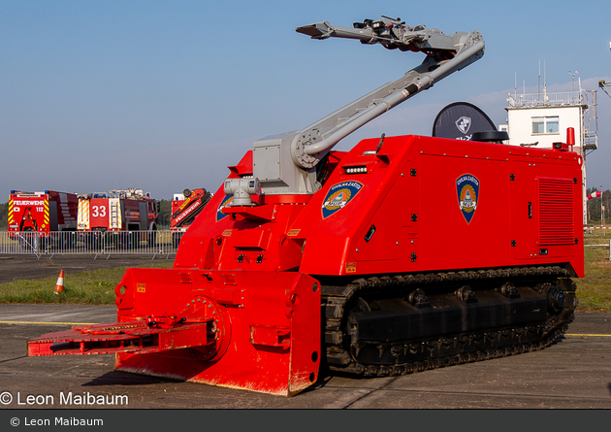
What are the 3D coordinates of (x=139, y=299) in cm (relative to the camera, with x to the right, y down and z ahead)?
(-212, 106, 845)

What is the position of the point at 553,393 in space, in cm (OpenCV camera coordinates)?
(254, 182, 680)

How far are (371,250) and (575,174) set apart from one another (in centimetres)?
492

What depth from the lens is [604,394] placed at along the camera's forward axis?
6.73 metres

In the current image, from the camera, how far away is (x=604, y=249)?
30.4 m

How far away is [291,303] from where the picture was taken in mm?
6734

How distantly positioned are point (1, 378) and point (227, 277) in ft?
9.67

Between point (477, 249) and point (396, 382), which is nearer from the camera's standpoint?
point (396, 382)

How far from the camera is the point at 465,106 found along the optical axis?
1109 cm

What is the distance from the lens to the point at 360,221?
7.35 meters

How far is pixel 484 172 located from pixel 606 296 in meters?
7.47

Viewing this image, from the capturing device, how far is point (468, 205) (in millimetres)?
8789

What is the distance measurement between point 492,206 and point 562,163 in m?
2.11

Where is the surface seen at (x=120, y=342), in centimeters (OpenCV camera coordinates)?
(-187, 128, 671)

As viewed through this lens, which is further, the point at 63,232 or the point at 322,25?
the point at 63,232

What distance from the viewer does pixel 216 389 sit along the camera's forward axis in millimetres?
7180

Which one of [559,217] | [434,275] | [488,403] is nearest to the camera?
[488,403]

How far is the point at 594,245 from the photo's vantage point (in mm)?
32062

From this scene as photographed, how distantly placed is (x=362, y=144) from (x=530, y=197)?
3.07 meters

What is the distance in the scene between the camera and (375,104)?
8930 mm

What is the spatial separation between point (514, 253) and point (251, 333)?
428cm

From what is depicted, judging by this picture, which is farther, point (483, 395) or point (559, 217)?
point (559, 217)

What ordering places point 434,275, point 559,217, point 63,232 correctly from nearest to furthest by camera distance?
1. point 434,275
2. point 559,217
3. point 63,232
